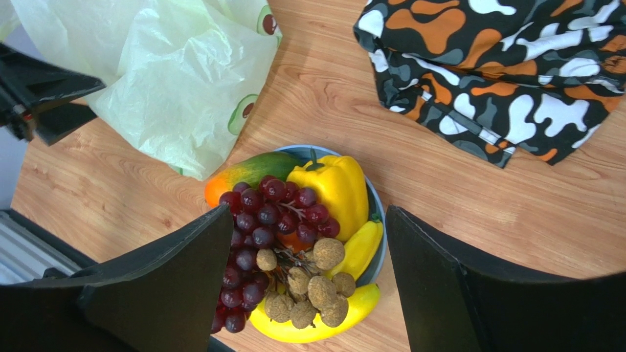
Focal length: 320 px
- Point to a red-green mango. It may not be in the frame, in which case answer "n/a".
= 249,172
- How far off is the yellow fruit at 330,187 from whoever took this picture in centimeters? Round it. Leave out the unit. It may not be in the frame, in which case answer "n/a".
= 30
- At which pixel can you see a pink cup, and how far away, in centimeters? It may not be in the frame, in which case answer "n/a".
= n/a
